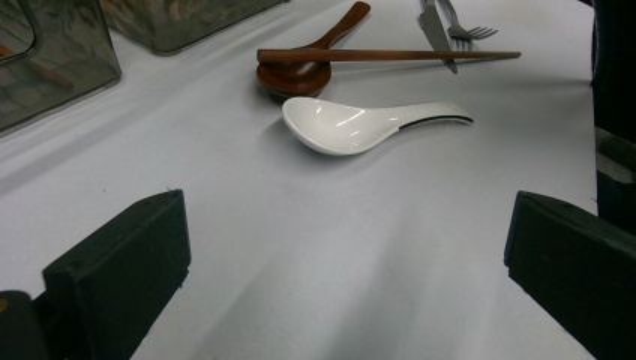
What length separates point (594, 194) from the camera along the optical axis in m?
0.197

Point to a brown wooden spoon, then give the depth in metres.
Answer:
[303,63], 0.208 metres

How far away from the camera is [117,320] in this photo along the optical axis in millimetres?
59

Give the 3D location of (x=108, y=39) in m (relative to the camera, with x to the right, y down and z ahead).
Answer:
(-0.109, -0.073, 0.169)

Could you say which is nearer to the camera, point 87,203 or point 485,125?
point 87,203

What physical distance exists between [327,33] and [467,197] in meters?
0.157

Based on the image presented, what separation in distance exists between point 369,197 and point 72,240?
0.129 meters

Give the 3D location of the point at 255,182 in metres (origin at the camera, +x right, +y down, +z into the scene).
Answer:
(-0.031, 0.001, 0.160)

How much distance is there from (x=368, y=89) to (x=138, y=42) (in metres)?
0.155

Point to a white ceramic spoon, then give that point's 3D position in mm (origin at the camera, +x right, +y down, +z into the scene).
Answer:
(353, 125), at (19, -30, 179)

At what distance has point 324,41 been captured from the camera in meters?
0.237

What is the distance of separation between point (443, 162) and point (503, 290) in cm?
7.6

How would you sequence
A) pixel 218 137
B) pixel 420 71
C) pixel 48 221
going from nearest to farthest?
1. pixel 48 221
2. pixel 218 137
3. pixel 420 71

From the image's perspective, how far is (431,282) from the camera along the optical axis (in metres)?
0.141

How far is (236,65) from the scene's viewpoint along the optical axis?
0.711 feet

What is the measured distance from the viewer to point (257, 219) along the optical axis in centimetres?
14.7

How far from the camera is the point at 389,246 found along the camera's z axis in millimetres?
149

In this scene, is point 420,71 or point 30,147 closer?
point 30,147

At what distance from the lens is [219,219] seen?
0.143 meters
